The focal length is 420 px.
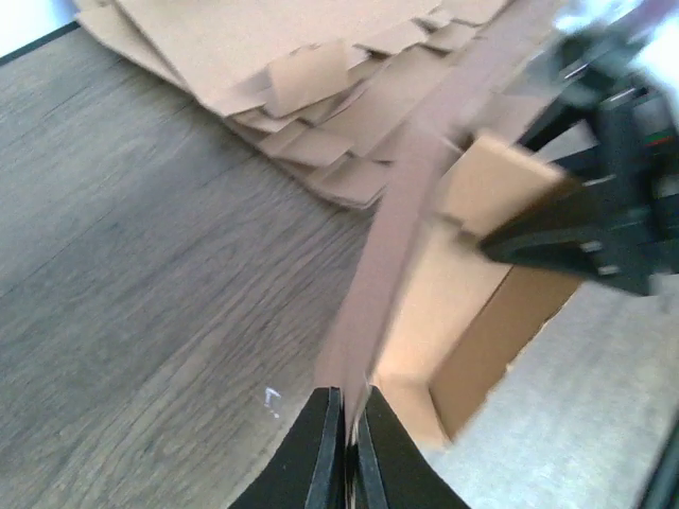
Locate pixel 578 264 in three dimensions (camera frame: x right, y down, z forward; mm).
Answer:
(116, 3, 204)

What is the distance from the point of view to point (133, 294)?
1.123 ft

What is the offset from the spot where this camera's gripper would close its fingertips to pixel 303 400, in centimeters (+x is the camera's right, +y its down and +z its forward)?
(-3.1, 7.5, 22.6)

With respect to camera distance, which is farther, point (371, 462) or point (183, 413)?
point (183, 413)

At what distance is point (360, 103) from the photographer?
436 millimetres

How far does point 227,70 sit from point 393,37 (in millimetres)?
188

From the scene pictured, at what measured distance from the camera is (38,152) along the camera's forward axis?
1.281 feet

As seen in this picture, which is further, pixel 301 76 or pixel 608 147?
pixel 301 76

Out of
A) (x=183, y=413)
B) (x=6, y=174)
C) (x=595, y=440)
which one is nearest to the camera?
(x=183, y=413)

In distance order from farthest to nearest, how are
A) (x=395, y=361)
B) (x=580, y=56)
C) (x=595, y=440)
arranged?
1. (x=595, y=440)
2. (x=395, y=361)
3. (x=580, y=56)

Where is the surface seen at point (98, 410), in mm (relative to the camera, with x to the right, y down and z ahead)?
(-181, 113, 303)

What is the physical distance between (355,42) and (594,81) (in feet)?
1.227

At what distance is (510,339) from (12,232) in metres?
0.405

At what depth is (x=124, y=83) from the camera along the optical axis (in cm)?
43.6

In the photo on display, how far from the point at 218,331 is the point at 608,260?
0.899 feet

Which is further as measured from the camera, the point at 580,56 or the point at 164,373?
the point at 164,373

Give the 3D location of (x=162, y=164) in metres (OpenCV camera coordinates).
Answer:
(-0.174, -0.090, 0.398)

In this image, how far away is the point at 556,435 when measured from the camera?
0.328m

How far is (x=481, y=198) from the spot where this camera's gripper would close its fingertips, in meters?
0.139

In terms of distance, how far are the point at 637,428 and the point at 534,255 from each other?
23.3 cm

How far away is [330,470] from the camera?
62 millimetres

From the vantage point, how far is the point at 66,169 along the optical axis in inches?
15.18

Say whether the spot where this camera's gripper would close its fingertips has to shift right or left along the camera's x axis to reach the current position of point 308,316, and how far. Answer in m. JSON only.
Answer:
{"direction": "left", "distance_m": 0.030}

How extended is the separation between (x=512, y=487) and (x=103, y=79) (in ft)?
1.774

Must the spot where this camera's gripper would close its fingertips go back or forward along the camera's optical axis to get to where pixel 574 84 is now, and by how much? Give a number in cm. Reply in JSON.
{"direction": "forward", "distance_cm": 4.6}

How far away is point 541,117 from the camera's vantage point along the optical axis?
0.718 ft

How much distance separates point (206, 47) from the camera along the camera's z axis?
16.79 inches
